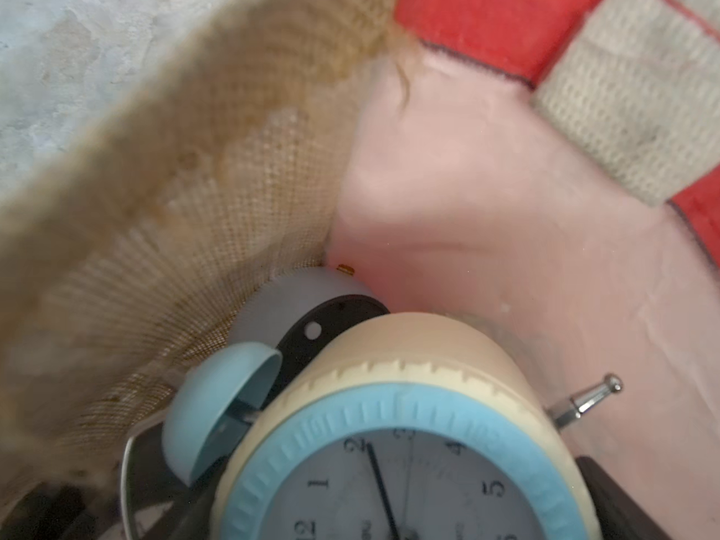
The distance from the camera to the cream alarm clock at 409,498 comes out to 85 millimeters.
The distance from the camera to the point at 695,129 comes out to 67 millimeters.
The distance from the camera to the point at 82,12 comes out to 315 millimeters.
